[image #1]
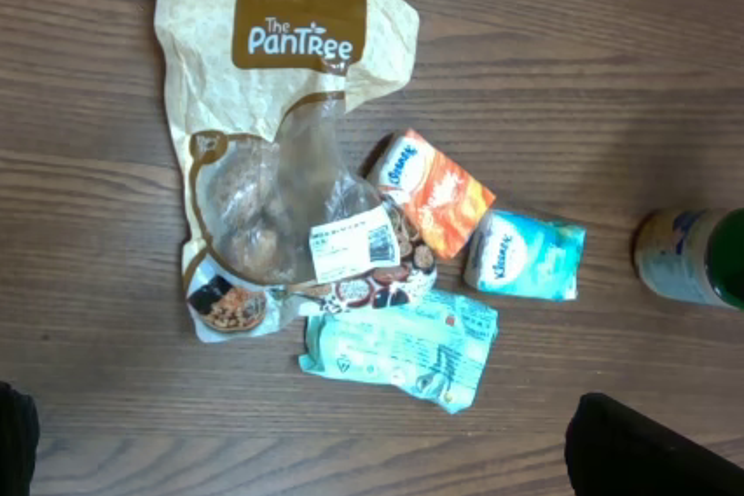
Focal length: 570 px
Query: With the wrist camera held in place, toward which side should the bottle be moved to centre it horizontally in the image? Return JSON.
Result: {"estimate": "left"}
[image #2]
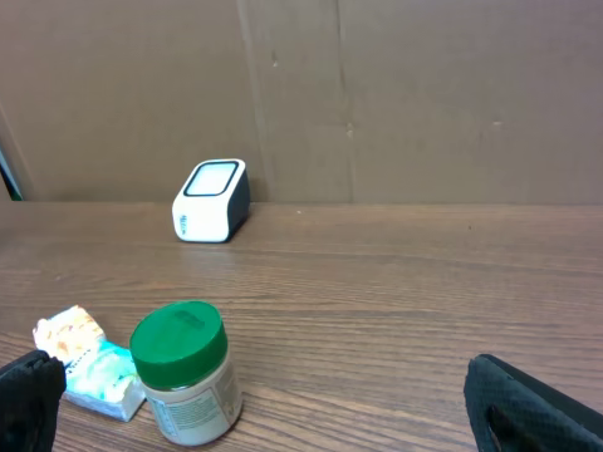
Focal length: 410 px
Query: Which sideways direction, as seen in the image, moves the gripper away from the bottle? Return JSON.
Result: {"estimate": "right"}
